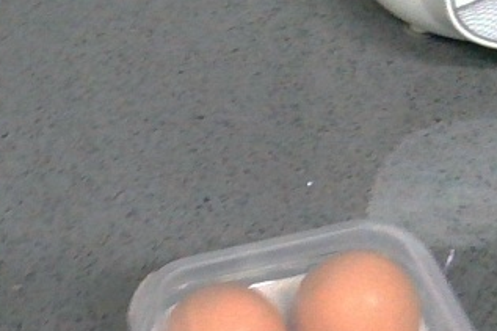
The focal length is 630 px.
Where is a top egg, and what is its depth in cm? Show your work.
Pixel: (356, 316)
Edge pixels: (293, 319), (419, 319)
Apparent size = 419 - 293 = 126 px
Actual size ≈ 3.8 cm
Depth = focal length * actual size / apparent size = 630 * 3.8 / 126 = 19.0 cm
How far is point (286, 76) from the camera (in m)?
0.351
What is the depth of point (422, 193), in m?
0.296
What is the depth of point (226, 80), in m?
0.349
